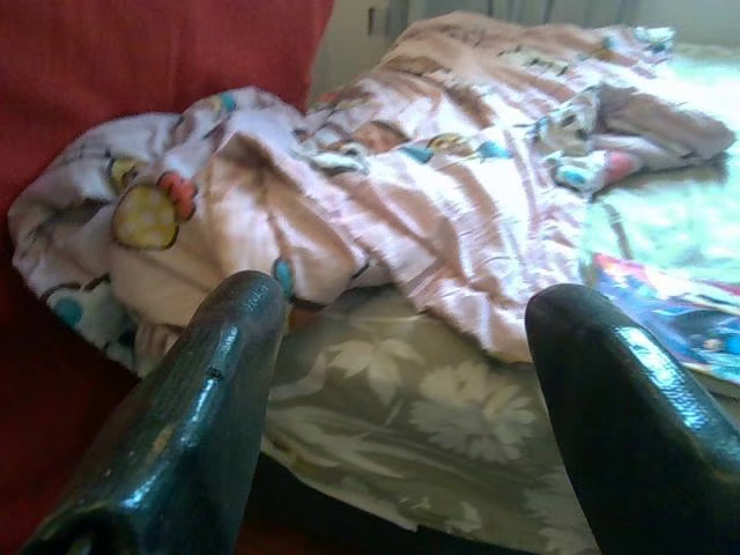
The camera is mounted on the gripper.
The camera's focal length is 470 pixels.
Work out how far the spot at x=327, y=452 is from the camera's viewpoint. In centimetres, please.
47.9 centimetres from the camera.
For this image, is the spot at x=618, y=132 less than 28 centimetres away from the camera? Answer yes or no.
No.
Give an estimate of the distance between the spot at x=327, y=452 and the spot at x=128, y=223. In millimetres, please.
Roughly 291 millimetres in a straight line.
